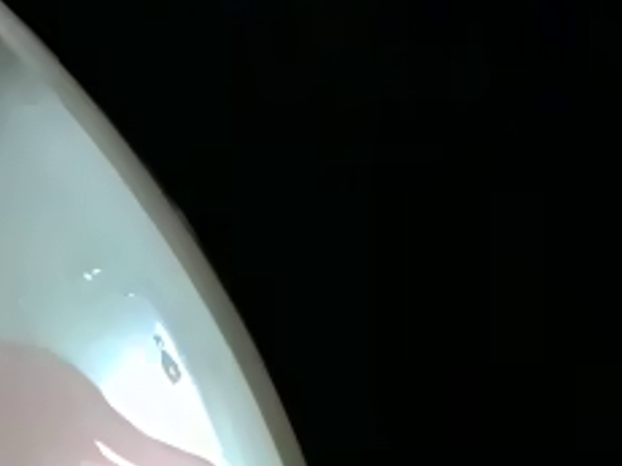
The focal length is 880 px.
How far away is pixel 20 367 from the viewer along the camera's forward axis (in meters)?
0.093

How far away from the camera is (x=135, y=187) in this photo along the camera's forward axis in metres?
0.084

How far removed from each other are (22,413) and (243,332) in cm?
2.8

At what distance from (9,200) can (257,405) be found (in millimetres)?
32

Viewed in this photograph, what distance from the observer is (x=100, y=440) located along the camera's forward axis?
0.309ft

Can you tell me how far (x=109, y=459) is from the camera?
0.311 ft

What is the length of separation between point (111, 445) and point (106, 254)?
0.022m

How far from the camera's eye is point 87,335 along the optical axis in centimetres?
9.1

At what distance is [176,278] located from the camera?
0.285 ft

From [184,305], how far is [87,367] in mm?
14

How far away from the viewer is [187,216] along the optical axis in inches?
3.33

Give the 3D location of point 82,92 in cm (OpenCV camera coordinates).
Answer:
(-2.1, -1.3, 8.3)

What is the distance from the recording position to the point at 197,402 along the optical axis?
0.297 ft

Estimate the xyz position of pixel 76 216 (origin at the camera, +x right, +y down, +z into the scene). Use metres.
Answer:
(-0.023, -0.001, 0.087)

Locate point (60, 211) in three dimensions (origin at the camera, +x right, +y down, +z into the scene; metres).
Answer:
(-0.025, -0.002, 0.087)

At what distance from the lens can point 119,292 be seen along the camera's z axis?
8.9 centimetres
